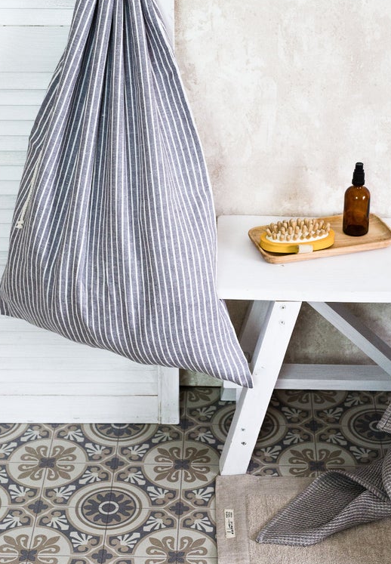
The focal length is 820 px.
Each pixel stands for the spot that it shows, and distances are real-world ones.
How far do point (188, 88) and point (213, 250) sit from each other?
1.32 ft

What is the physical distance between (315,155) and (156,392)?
69 centimetres

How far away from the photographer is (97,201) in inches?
63.5

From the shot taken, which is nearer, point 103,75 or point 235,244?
point 103,75

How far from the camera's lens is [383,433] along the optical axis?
202 cm

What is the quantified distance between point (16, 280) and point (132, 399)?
19.5 inches

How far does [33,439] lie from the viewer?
6.61 feet

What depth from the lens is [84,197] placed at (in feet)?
5.20

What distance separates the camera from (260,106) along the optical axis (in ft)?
6.00

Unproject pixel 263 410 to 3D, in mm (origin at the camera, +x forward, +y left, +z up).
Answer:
(1799, -148, -281)

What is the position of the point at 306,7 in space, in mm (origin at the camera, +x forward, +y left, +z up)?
(1734, -235, 582)

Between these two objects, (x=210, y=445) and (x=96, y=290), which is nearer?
(x=96, y=290)

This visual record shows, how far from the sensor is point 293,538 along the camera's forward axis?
5.50 ft

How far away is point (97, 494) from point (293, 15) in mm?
1128

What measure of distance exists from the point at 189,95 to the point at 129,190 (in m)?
0.35

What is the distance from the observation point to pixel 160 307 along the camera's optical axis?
1.60 meters

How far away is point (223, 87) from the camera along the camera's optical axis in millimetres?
1812

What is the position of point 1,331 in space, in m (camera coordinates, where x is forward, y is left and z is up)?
(1.97, 0.46, -0.12)

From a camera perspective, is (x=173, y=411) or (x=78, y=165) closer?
(x=78, y=165)

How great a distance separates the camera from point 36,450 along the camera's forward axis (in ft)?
6.48

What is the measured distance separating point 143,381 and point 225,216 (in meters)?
0.45
